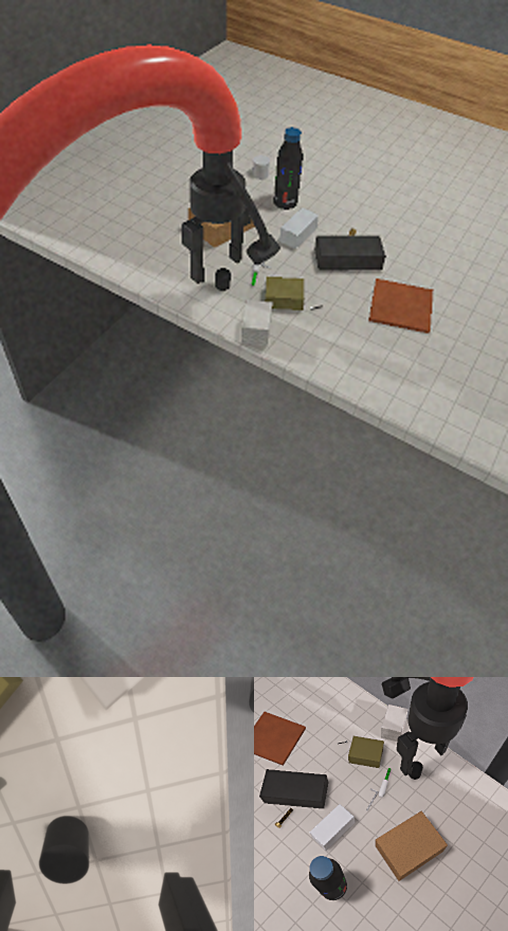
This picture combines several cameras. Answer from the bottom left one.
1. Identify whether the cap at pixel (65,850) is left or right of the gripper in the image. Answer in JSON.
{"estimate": "left"}
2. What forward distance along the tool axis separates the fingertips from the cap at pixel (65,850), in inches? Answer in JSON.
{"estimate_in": 0.6}
